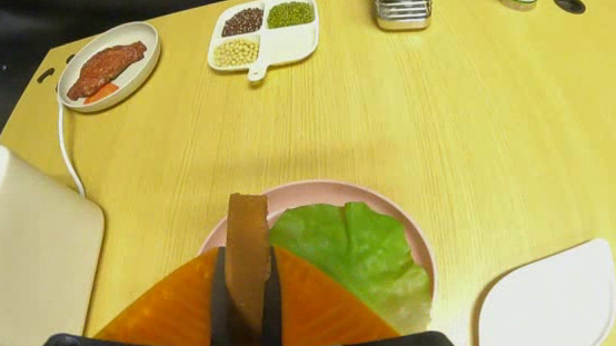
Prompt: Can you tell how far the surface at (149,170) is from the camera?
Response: Approx. 39.4 centimeters.

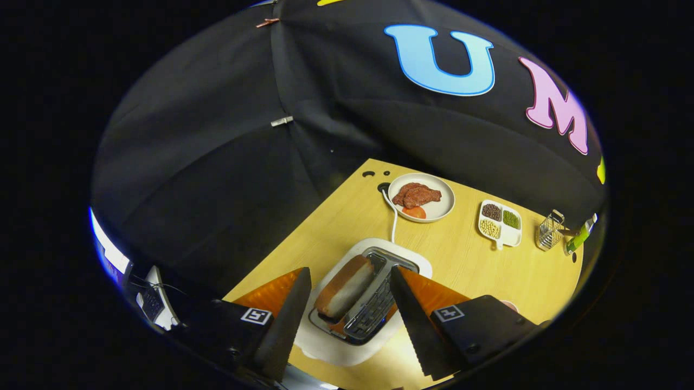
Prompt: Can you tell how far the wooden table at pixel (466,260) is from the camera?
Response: Approx. 33.7 centimeters.

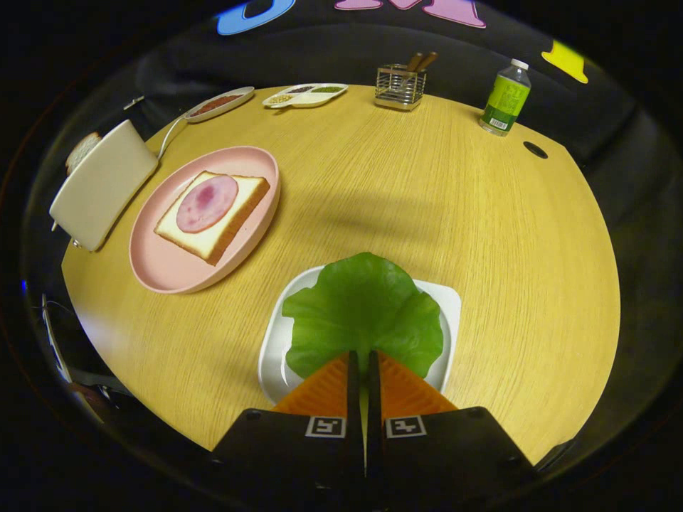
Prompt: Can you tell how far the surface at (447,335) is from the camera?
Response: Approx. 16.1 centimeters.

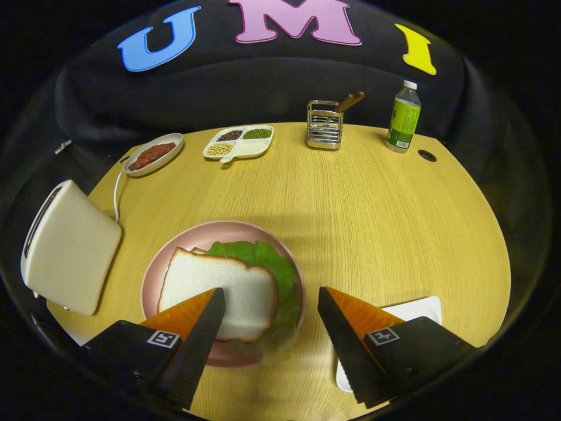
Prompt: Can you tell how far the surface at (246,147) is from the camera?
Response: Approx. 39.4 centimeters.

